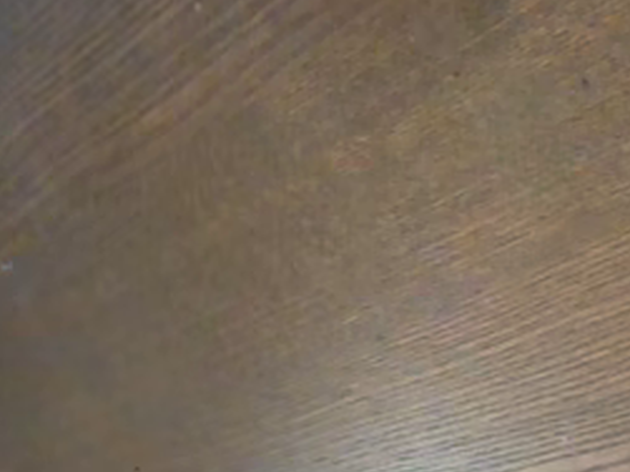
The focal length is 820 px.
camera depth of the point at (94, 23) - 27.8 cm
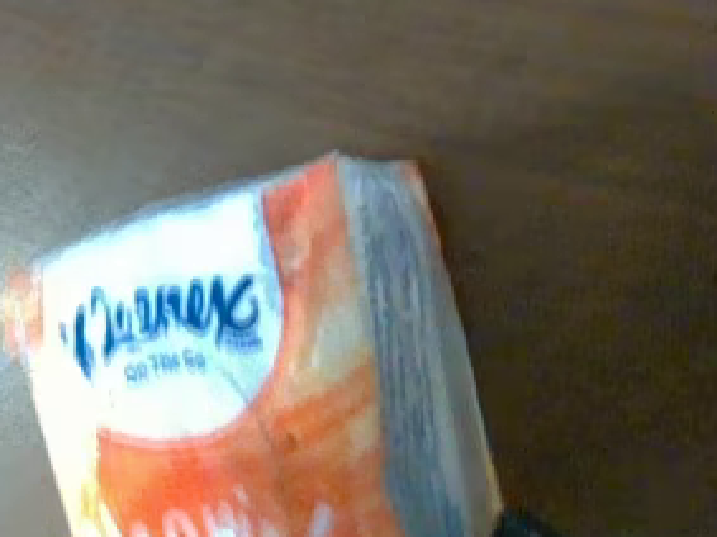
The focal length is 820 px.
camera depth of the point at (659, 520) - 10.3 cm
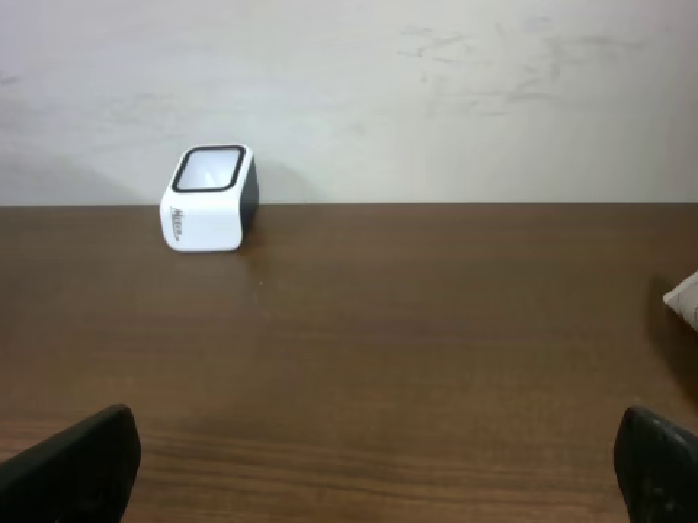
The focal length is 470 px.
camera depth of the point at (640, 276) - 43.0 cm
